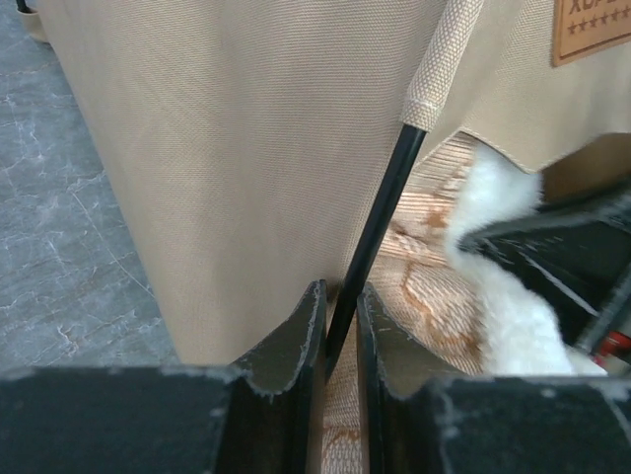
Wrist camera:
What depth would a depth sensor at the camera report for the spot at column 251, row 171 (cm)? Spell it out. eighteen centimetres
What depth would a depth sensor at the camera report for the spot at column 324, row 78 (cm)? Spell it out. fourteen centimetres
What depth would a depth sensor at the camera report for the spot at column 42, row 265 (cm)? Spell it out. thirty-three centimetres
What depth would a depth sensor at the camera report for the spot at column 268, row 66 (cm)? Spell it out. fifteen centimetres
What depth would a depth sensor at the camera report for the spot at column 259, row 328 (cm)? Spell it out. twenty centimetres
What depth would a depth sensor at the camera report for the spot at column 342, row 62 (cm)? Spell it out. fourteen centimetres
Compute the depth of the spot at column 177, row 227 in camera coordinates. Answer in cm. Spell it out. twenty-one centimetres
